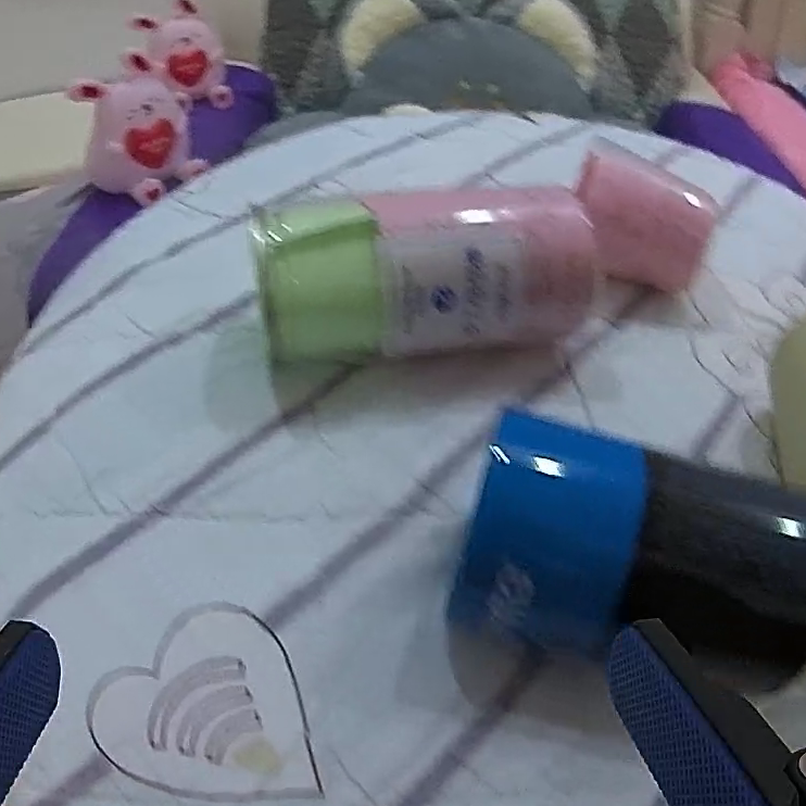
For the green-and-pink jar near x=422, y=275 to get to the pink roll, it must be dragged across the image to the right.
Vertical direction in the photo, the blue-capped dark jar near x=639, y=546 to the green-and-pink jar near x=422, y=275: up.
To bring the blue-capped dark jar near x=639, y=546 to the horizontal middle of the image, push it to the left.
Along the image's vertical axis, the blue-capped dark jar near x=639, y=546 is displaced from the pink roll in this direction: down.
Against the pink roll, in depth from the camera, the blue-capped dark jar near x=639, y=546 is closer.
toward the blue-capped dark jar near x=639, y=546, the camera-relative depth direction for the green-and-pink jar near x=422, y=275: closer
